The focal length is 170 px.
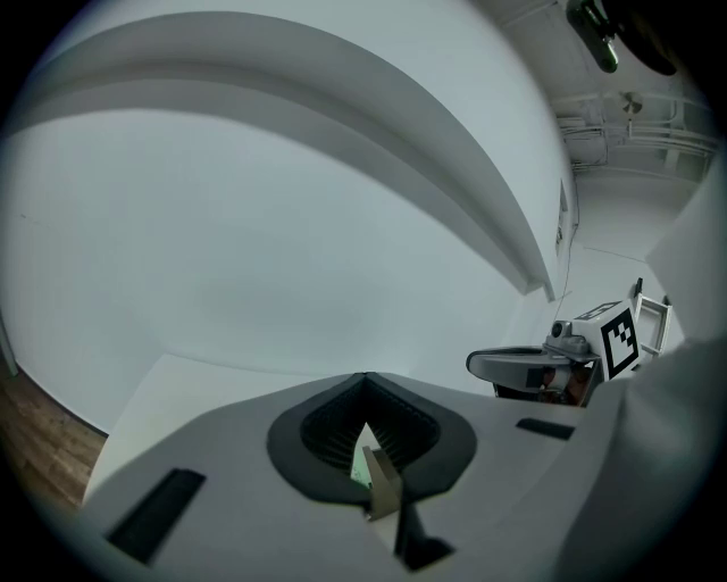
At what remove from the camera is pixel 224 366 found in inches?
13.70

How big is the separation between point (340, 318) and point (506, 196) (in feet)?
2.130

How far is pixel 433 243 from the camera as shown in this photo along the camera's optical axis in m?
0.523

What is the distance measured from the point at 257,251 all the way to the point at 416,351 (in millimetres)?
618

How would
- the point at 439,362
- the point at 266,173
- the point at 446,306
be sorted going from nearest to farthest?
1. the point at 266,173
2. the point at 446,306
3. the point at 439,362

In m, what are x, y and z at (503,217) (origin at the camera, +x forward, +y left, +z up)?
(0.544, -0.558, 0.294)

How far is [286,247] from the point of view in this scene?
1.162 ft

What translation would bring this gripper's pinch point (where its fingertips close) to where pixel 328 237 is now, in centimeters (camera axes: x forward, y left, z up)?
(27.7, 9.1, 18.0)

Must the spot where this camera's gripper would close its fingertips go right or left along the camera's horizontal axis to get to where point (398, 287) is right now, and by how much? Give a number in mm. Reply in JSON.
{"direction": "right", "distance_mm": 94}

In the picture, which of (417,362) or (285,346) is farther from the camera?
(417,362)

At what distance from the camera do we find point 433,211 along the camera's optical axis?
1.612ft

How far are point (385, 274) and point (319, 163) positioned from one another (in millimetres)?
327

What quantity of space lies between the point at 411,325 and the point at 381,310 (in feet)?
0.492

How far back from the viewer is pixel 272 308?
0.376m

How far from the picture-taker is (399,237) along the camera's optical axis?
1.524ft

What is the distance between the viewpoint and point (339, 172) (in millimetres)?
351

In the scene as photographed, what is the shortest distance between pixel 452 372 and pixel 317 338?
785mm

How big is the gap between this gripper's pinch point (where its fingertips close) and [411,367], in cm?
62.5

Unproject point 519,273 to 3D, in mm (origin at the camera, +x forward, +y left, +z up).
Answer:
(918, -1044, 118)

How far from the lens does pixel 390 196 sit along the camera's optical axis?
0.420 metres

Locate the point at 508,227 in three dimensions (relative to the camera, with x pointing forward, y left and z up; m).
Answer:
(0.596, -0.631, 0.277)

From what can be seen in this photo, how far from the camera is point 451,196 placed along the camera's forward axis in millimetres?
505

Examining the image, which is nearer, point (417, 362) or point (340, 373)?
point (340, 373)

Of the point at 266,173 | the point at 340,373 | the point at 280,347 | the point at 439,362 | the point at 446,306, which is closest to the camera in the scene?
the point at 266,173

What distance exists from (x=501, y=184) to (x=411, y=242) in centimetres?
33.8

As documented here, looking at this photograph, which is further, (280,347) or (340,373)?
(340,373)

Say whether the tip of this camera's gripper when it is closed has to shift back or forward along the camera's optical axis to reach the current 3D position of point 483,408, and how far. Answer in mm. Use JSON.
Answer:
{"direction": "back", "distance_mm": 61}
